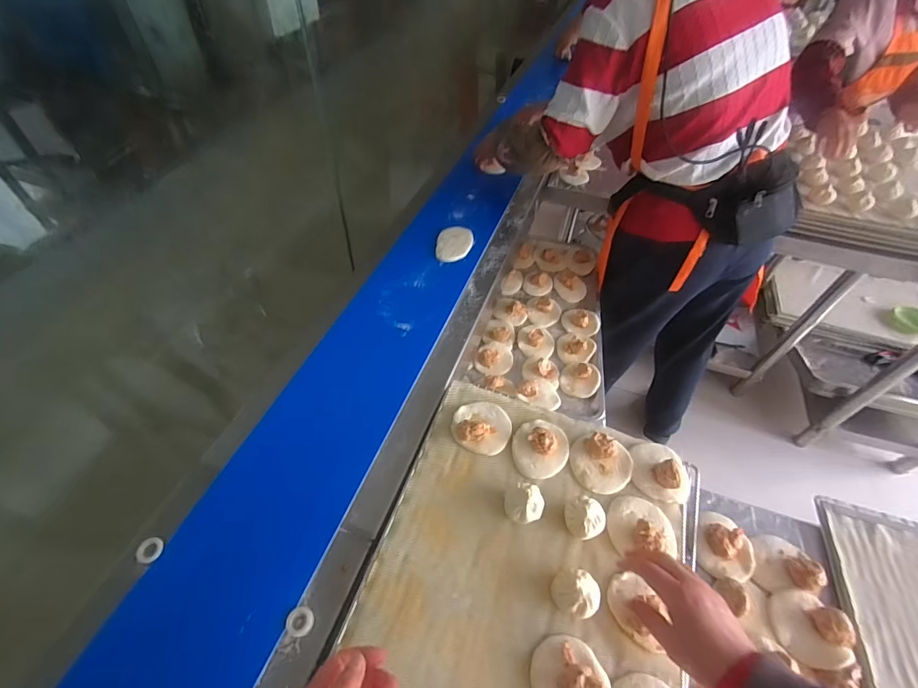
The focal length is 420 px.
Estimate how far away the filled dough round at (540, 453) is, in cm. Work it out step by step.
Edges: (539, 419), (539, 480)
Actual size: about 9.5 cm
Size in pixels = 480 - 419 = 61 px
Depth = focal length * actual size / size in pixels = 420 * 9.5 / 61 = 65.4 cm
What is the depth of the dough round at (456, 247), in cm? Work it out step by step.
Edges: (435, 243), (474, 243)
Actual size: about 8.9 cm
Size in pixels = 474 - 435 = 39 px
Depth = focal length * actual size / size in pixels = 420 * 8.9 / 39 = 95.8 cm
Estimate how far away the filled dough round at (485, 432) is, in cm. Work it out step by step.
Edges: (450, 428), (512, 428)
Actual size: about 9.9 cm
Size in pixels = 512 - 450 = 62 px
Depth = focal length * actual size / size in pixels = 420 * 9.9 / 62 = 67.1 cm
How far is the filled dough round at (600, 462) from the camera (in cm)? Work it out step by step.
Edges: (601, 430), (601, 495)
Actual size: about 9.9 cm
Size in pixels = 495 - 430 = 65 px
Depth = focal length * actual size / size in pixels = 420 * 9.9 / 65 = 64.0 cm
